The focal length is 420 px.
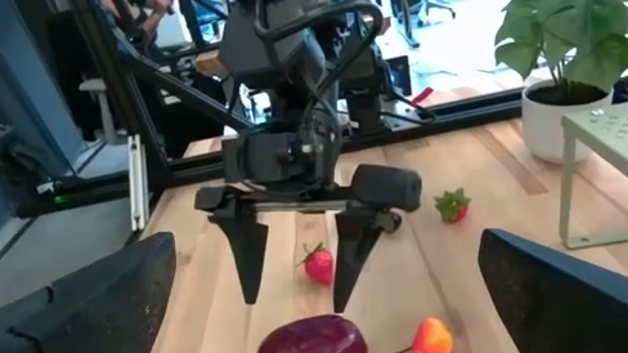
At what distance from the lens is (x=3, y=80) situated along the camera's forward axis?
2522 mm

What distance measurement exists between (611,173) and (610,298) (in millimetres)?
525

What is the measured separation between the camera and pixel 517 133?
2.058 feet

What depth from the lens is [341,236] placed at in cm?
30.8

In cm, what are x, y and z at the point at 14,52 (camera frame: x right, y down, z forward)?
(-193.3, -80.2, 262.1)

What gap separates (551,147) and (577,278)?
514mm

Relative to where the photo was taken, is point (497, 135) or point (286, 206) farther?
point (497, 135)

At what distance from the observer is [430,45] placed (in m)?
3.831

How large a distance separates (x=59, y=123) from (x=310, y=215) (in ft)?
9.635

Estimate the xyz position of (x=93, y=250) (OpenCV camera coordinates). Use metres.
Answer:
(-0.324, 0.109, 0.601)

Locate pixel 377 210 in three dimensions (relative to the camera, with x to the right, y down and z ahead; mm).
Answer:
(44, 24, 296)

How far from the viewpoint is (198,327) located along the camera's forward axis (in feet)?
1.382

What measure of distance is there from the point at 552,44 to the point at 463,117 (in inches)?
9.97

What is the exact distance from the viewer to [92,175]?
0.771 meters

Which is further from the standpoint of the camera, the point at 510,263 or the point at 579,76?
the point at 579,76

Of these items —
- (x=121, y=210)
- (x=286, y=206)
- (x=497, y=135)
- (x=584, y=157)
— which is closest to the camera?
(x=286, y=206)

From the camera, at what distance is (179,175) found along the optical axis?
2.326 feet

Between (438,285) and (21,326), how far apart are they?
1.292ft

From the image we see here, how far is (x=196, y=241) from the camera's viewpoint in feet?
1.828

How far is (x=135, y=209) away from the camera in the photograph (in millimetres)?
624

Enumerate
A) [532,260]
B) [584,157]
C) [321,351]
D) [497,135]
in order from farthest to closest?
[497,135] → [584,157] → [321,351] → [532,260]

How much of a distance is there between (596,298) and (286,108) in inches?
10.94

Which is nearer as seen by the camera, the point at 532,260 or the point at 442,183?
the point at 532,260
